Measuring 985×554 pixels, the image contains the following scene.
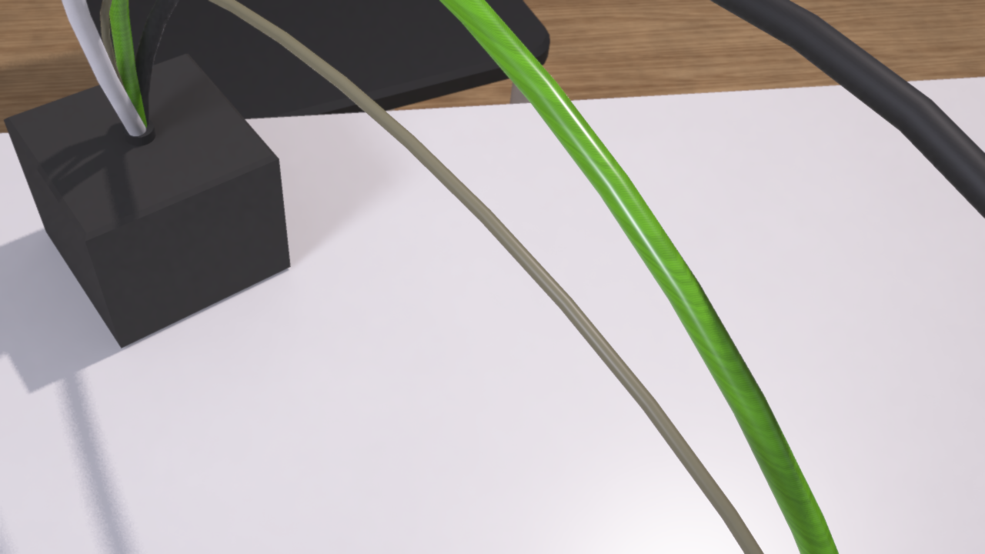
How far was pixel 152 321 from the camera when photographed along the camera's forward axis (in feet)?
1.55

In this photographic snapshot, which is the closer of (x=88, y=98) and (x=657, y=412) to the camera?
(x=657, y=412)

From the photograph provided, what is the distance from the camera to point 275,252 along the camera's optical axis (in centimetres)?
49.5

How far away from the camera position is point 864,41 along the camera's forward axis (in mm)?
1878

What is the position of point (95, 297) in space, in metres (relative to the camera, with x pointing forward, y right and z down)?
(0.466, -0.183, 0.009)

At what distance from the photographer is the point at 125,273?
44.0cm

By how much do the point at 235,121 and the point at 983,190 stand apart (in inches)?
14.02

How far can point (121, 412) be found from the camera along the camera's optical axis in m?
0.45

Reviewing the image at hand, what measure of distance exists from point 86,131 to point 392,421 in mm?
188

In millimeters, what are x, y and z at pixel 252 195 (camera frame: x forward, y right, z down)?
(458, -109, -37)

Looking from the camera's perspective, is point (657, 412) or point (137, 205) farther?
point (137, 205)

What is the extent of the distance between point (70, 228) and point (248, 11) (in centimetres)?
21.5

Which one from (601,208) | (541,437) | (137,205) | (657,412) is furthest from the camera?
(601,208)

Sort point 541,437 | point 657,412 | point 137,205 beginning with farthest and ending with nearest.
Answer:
point 541,437, point 137,205, point 657,412

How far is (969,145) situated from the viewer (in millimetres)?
178

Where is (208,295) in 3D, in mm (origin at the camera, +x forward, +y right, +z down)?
(484, -136, 9)

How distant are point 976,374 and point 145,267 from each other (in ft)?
1.32

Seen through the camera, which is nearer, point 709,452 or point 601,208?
point 709,452

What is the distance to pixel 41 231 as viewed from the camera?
0.51 metres

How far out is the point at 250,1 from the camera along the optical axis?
3.446ft

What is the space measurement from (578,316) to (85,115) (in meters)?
0.34

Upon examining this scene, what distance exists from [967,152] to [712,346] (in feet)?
0.20

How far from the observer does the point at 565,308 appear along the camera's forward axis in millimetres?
199
